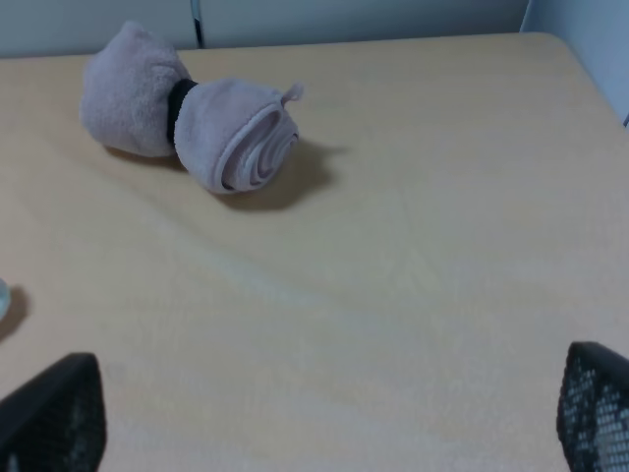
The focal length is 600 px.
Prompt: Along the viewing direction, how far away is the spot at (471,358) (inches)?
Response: 16.5 in

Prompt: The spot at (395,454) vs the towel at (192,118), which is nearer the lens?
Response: the spot at (395,454)

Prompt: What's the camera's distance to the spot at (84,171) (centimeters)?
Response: 52.0 cm

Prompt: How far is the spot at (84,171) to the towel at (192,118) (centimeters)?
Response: 12.0 cm

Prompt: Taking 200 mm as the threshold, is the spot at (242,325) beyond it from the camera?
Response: yes

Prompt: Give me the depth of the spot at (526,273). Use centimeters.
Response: 46.8 cm

